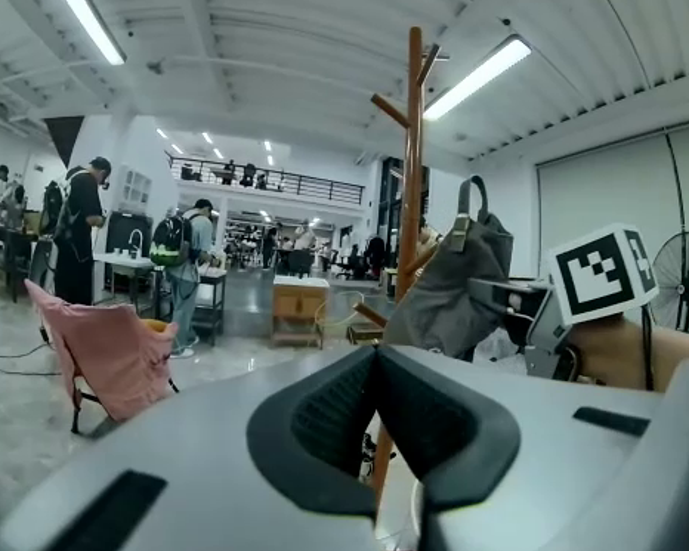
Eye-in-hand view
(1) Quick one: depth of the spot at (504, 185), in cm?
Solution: around 298.6 centimeters
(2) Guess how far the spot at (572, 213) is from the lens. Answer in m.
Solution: around 2.113 meters
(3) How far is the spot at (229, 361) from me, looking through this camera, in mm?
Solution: around 2492 millimeters
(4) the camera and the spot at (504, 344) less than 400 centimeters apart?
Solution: yep
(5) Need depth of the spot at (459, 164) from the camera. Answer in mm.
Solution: around 3646 millimeters
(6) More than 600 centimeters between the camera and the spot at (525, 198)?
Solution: nope
